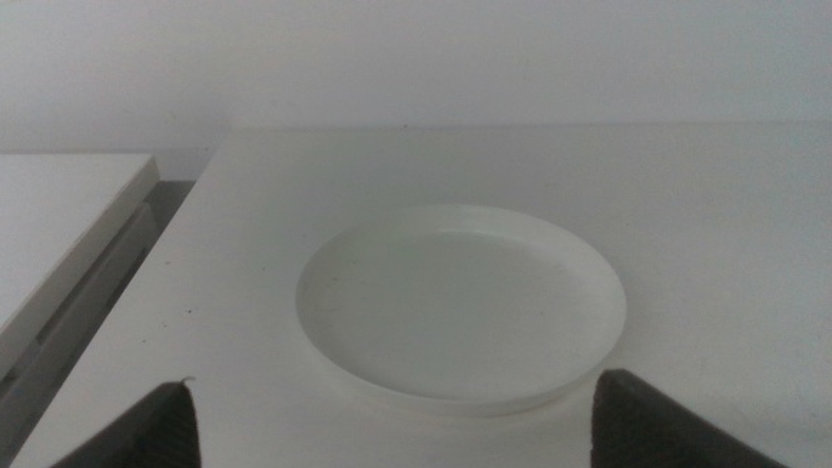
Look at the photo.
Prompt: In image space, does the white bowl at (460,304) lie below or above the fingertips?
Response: above

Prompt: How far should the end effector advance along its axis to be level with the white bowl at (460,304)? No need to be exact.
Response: roughly 0.25 meters

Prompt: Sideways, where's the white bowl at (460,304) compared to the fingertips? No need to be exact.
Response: right: 0.05 meters

